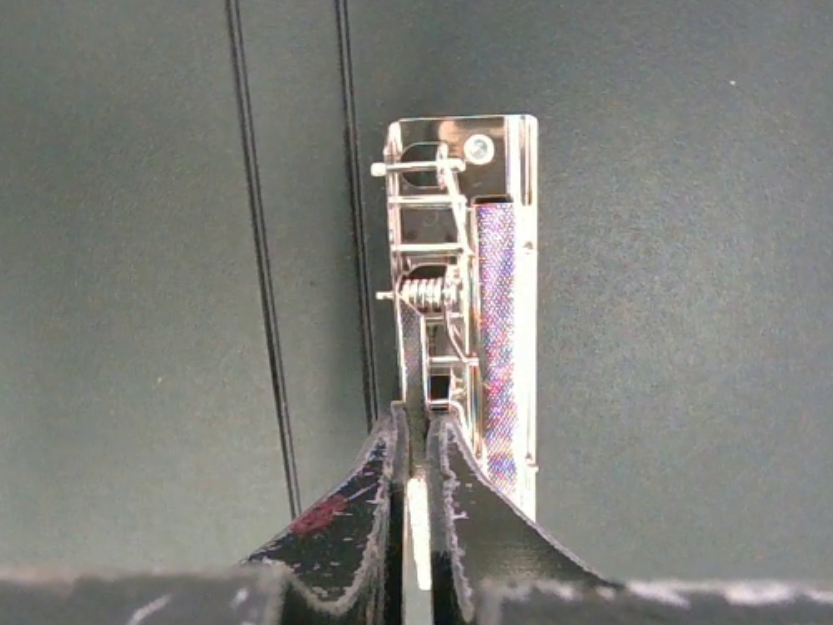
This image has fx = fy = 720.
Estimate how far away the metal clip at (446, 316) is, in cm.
13.9
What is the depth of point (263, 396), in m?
0.159
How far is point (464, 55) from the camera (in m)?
0.135
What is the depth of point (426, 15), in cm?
13.3
